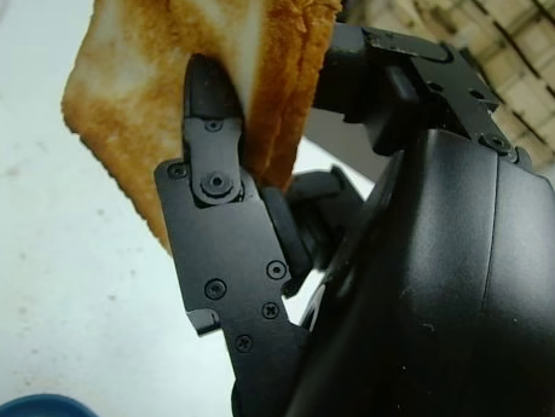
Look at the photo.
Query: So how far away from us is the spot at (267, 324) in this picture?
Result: 69mm.
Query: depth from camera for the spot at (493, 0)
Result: 2536mm.
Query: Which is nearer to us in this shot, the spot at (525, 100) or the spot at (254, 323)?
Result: The spot at (254, 323).
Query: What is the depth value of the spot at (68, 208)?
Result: 272mm.
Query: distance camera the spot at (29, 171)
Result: 272mm.
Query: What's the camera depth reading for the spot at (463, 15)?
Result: 2625mm.
